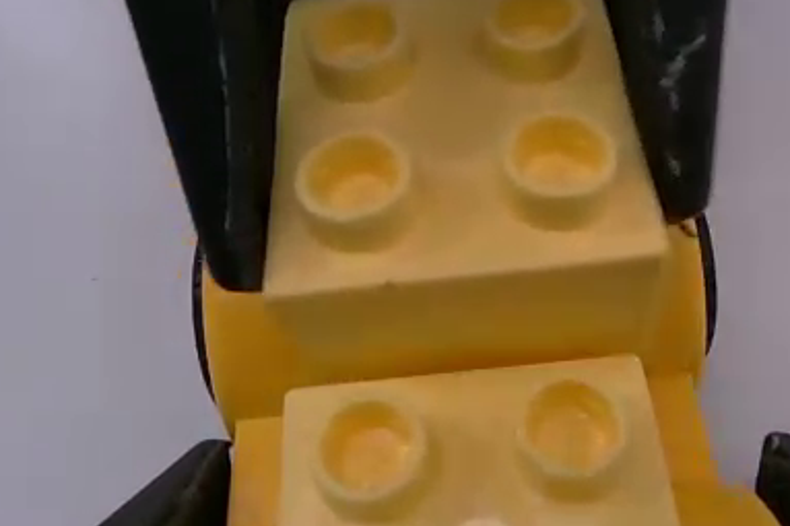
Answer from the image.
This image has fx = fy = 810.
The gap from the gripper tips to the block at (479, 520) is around 0.03 m.
